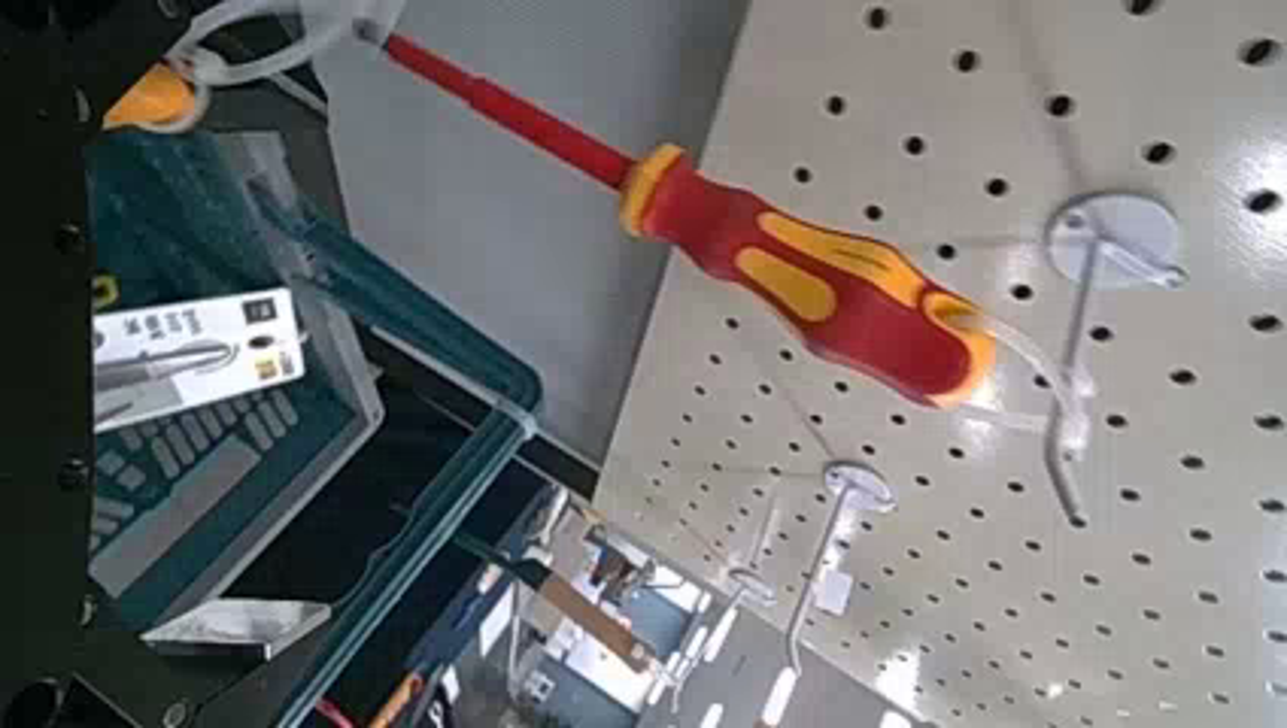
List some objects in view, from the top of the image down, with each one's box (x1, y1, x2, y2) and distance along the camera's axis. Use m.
- white pegboard: [595, 0, 1287, 728], 0.205 m
- teal plastic basket: [91, 133, 540, 725], 0.294 m
- white packaged tool: [94, 288, 304, 431], 0.283 m

